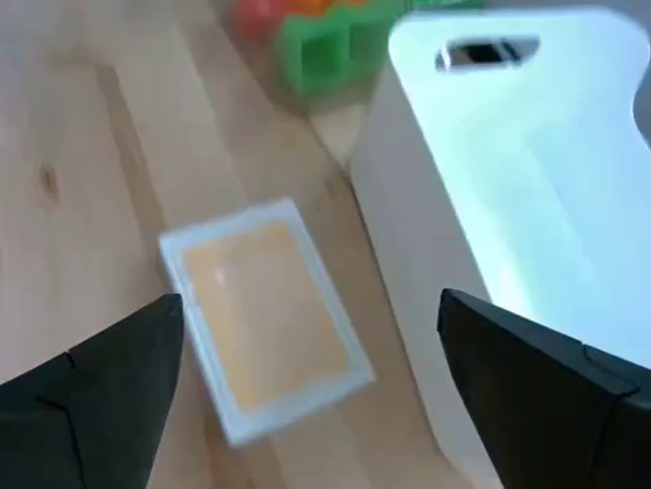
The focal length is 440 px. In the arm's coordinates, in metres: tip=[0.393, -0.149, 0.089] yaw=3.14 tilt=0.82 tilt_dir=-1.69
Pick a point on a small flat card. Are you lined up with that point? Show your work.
Small flat card: at (265, 317)
Going straight down, the gripper lands at: (281, 372)
Error right in the image ≈ -0.007 m
Error up in the image ≈ 0.023 m
Image right, in the arm's axes = (cos(yaw), sin(yaw)) = (cos(3.14), sin(3.14)) = (-1.000, 0.002)
Image up, in the arm's axes = (-sin(yaw), cos(yaw)) = (-0.002, -1.000)
Move = error right * image right + error up * image up = -0.007 * (-1.000, 0.002) + 0.023 * (-0.002, -1.000) = (0.007, -0.023) m
Goal = tip + move = (0.393, -0.149) + (0.007, -0.023) = (0.400, -0.172) m
Length of the move = sqrt(0.007^2 + (-0.023)^2) = 0.024 m
Lined up (within 0.02 m)? 0.024 >= 0.02, so no
